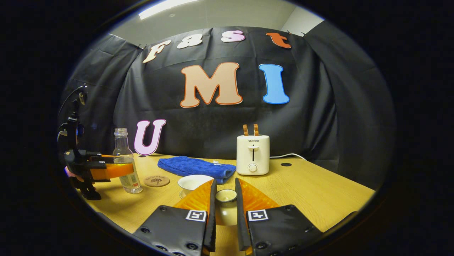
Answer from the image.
Prompt: For the white toaster to end up at the round coaster seen at (x=156, y=180), does it shift right or left?
Options: right | left
Response: left

Prompt: In terms of the image's left and right, which way does the blue cloth seen at (x=183, y=166) go to reach the white toaster?
Options: right | left
Response: right

Prompt: Is the white toaster narrow enough to fit in the gripper, which opens to 4 in?
Options: No | Yes
Response: No

